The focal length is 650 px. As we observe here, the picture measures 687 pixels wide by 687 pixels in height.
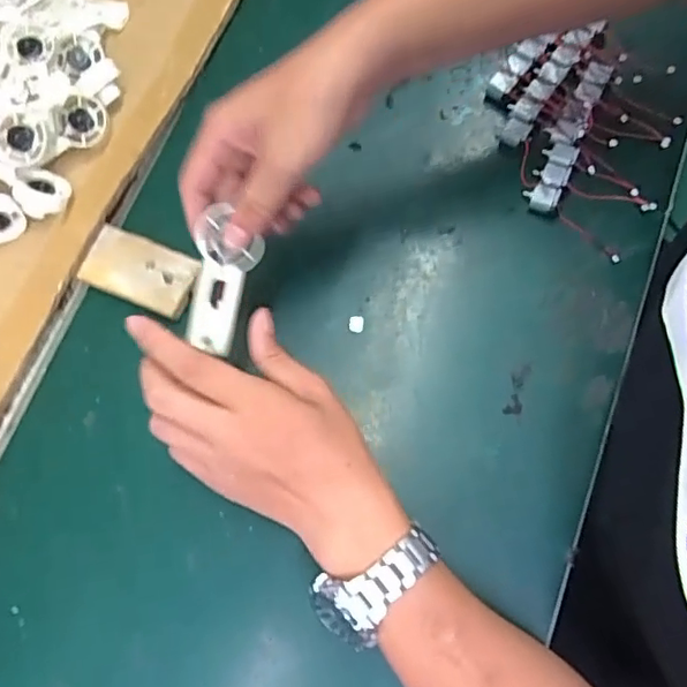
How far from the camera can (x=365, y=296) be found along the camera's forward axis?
495 mm

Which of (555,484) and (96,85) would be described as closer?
(555,484)

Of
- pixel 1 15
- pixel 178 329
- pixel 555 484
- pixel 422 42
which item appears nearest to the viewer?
pixel 422 42

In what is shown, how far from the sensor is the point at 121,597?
46.2 centimetres

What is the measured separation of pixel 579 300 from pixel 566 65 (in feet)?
0.651

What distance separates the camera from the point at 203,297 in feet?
1.388

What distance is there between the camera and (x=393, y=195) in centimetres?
55.4

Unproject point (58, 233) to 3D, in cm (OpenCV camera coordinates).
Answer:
(-22.2, -8.6, 50.9)

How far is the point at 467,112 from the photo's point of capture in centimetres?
54.8

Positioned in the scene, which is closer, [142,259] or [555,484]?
[555,484]

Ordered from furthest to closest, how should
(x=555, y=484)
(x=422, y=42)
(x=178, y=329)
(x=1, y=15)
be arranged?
(x=1, y=15), (x=178, y=329), (x=555, y=484), (x=422, y=42)

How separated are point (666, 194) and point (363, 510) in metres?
0.349

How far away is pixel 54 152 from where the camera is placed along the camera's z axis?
1.681ft

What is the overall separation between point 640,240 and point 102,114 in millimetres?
427

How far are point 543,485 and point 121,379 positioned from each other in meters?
0.313

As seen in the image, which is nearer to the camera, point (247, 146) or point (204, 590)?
point (247, 146)

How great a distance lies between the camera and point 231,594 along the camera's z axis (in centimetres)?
47.3

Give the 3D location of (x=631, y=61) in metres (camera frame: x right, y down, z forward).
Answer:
(0.230, -0.225, 0.523)

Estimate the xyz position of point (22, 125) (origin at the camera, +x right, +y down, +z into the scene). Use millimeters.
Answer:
(-234, -159, 477)

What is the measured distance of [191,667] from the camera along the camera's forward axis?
456 mm

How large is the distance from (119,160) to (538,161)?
12.99 inches

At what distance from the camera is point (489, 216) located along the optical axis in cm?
51.0

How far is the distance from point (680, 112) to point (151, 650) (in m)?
0.565
